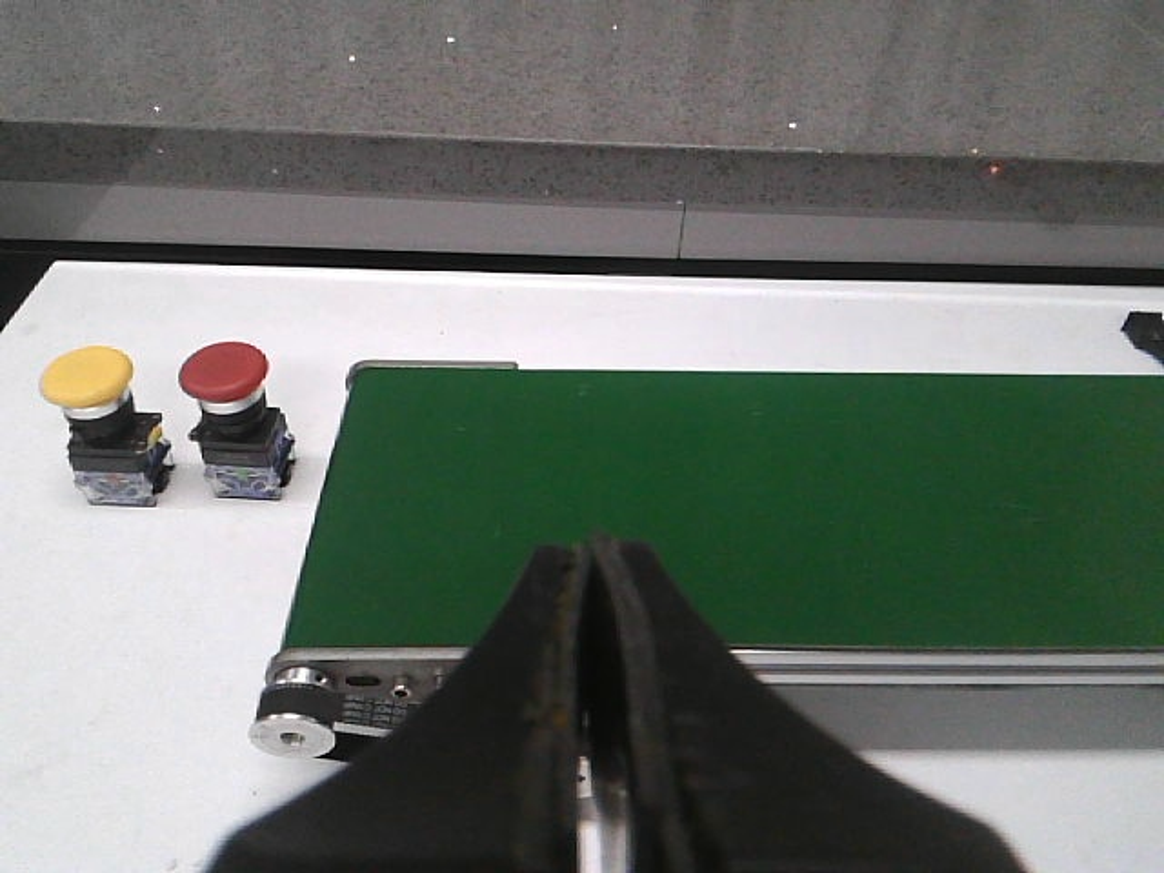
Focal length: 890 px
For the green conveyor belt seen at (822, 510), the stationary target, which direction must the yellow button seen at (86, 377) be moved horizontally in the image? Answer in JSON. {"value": "right"}
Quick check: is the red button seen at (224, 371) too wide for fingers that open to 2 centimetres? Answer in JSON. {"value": true}
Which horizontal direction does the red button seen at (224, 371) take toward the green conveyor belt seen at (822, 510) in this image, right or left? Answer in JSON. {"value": "right"}
